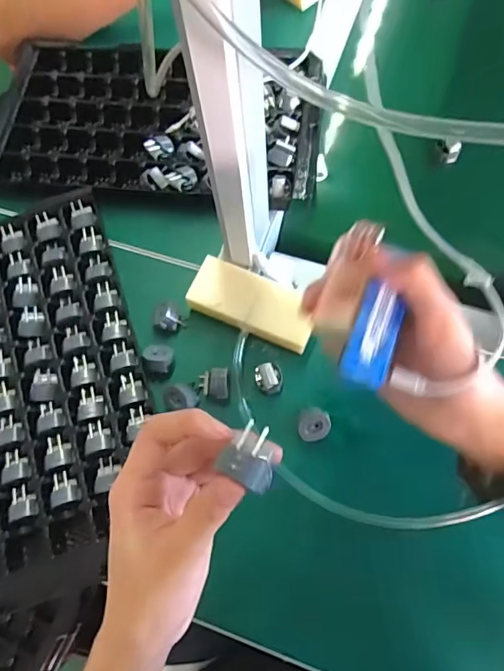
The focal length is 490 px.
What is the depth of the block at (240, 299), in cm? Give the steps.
Edges: (192, 280), (311, 331)
Physical size ≈ 12.2 cm
Size in the image = √((311 - 192)² + (331 - 280)²) = 129 px
Distance from the camera = focal length × physical size / size in the image = 490 × 12.2 / 129 = 46.3 cm
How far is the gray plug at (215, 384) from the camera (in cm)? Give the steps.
Edges: (217, 367), (217, 400)
Physical size ≈ 3.0 cm
Size in the image = 400 - 367 = 33 px
Distance from the camera = focal length × physical size / size in the image = 490 × 3.0 / 33 = 44.5 cm
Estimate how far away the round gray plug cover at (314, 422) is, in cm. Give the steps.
Edges: (314, 407), (314, 442)
Physical size ≈ 3.2 cm
Size in the image = 442 - 407 = 35 px
Distance from the camera = focal length × physical size / size in the image = 490 × 3.2 / 35 = 44.8 cm
